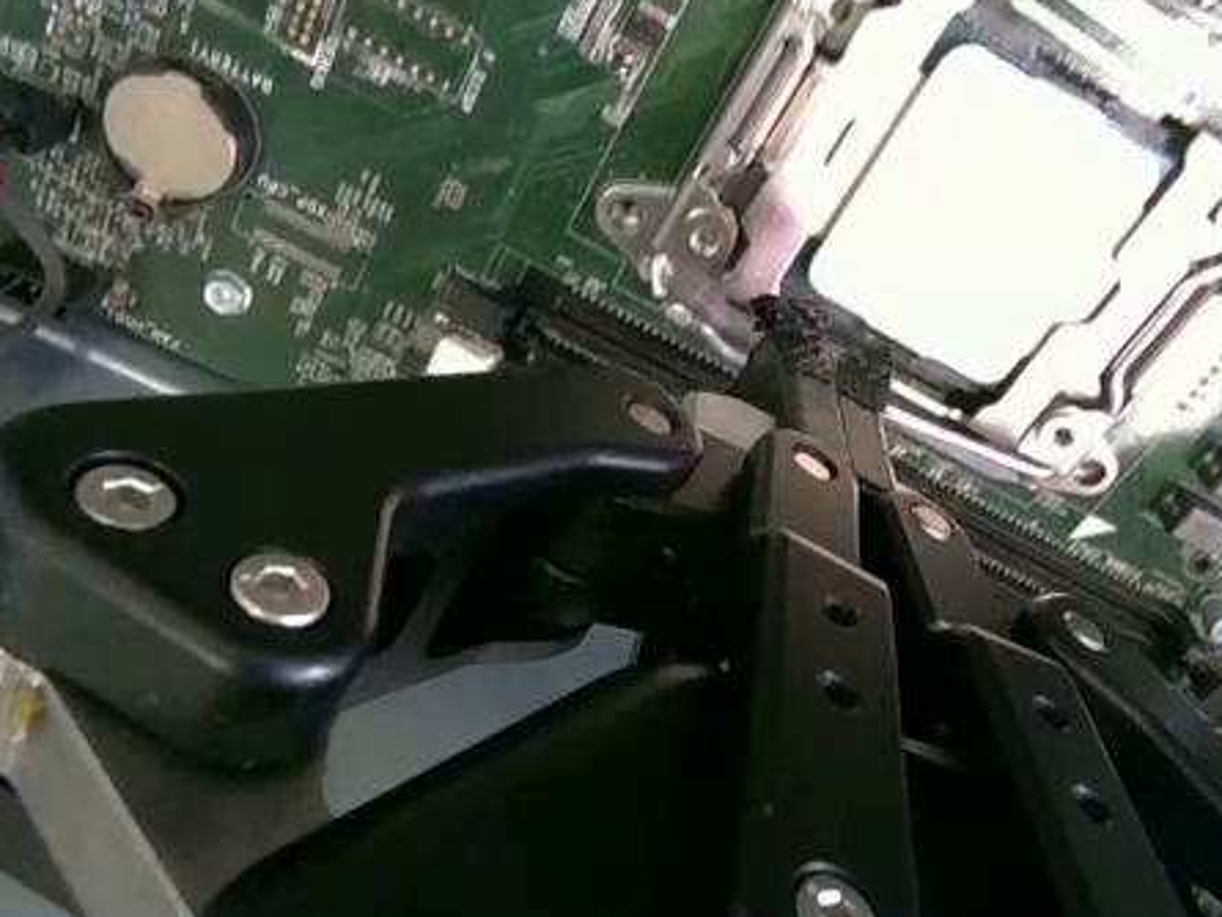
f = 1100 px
Input: is the round coin battery at (179, 133) thinner than 3.5cm across
Reply YES or NO.
Output: YES.
Input: How far are the cpu cover at (726, 152) and the round coin battery at (179, 133) from each other, in centimetres?
Output: 8.3cm.
